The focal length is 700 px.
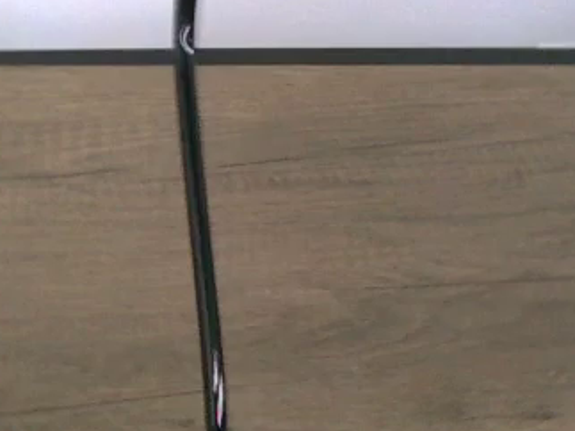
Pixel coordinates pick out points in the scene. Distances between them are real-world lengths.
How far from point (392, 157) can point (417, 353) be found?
129 mm

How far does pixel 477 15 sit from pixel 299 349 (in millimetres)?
297

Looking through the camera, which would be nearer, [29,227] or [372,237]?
[29,227]

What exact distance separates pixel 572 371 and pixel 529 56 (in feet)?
0.841

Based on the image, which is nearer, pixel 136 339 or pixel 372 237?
pixel 136 339

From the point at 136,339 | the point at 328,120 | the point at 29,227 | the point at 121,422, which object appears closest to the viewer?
the point at 121,422

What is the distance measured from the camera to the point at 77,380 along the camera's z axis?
313 millimetres

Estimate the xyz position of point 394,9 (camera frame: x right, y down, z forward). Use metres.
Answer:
(0.073, -0.141, 0.492)

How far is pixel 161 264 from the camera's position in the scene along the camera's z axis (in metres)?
0.358

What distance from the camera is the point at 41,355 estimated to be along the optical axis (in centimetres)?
31.7

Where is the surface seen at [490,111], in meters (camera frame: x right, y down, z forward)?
(0.130, -0.067, 0.467)

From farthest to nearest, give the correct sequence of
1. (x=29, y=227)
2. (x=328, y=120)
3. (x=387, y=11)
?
(x=387, y=11) > (x=328, y=120) > (x=29, y=227)

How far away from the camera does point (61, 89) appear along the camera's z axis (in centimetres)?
42.2

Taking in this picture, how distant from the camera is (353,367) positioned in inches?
13.40

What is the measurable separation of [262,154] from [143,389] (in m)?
0.161

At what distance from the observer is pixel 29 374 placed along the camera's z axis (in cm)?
31.0

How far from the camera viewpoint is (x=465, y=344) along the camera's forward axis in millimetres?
358

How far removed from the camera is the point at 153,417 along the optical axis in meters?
0.309

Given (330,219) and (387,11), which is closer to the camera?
(330,219)

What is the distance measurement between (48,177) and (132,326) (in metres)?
0.106

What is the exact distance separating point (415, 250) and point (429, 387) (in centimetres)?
8.0

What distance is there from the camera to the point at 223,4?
1.519 ft

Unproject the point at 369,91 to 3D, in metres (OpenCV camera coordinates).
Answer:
(0.052, -0.080, 0.461)
